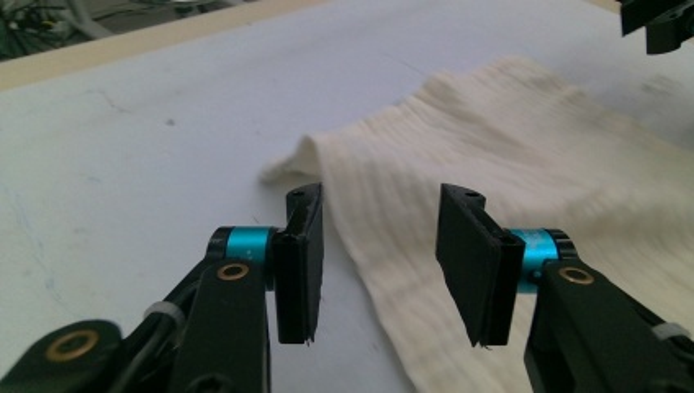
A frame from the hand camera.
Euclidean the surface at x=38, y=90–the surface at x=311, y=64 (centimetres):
19.5
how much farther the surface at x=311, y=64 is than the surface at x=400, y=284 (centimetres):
12.2
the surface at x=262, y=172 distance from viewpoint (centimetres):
21.5
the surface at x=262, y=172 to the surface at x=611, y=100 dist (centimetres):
30.3
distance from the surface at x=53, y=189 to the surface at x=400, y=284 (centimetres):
19.4
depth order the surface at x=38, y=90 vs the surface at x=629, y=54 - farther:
surface at x=629, y=54
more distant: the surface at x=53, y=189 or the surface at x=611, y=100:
surface at x=611, y=100
